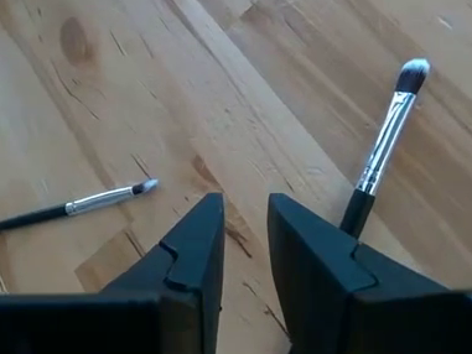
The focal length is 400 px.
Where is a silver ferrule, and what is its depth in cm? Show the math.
Position in the image: (402, 102)
Endpoints: (365, 192), (405, 93)
Apparent span = sqrt((405 - 365)^2 + (192 - 93)^2) = 107 px
Real span ≈ 4.0 cm
Depth = focal length * real span / apparent span = 400 * 4.0 / 107 = 15.0 cm
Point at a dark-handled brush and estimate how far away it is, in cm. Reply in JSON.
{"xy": [102, 199], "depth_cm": 19.6}
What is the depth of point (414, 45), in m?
0.154
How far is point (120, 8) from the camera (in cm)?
21.0
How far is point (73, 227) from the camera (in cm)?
20.2
